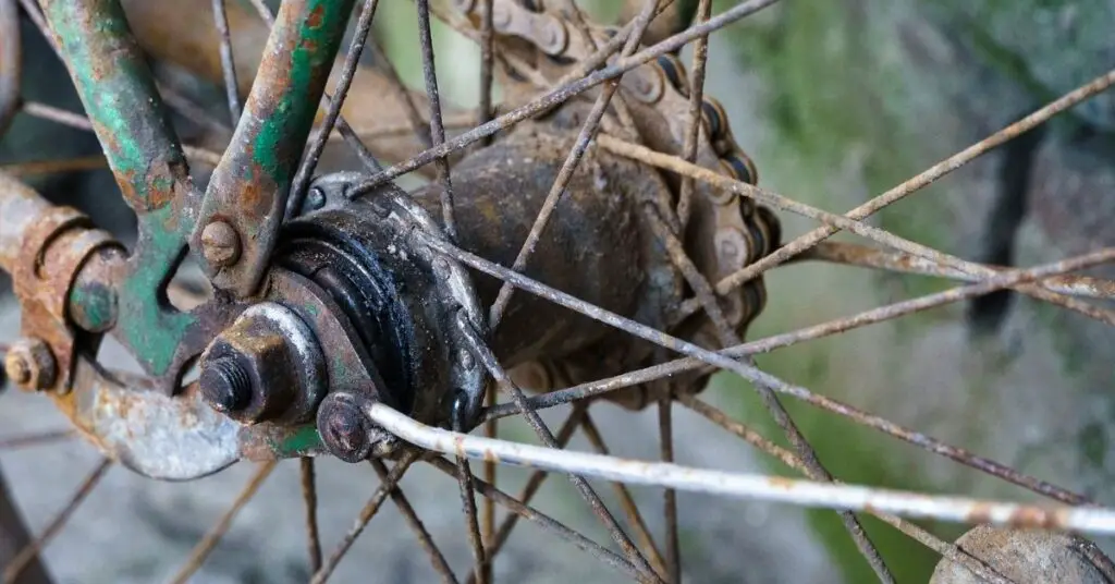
Checking: how far is the bolt head at column 344, row 428 from my camera right now? In cm, please. No need to be exact. Tell me briefly. Answer: Maybe 29 cm.
Looking at the hexagonal nut at column 265, row 366, how wide is it? In cm, please. No need to be exact. Tell me briefly. Answer: Looks like 2 cm.
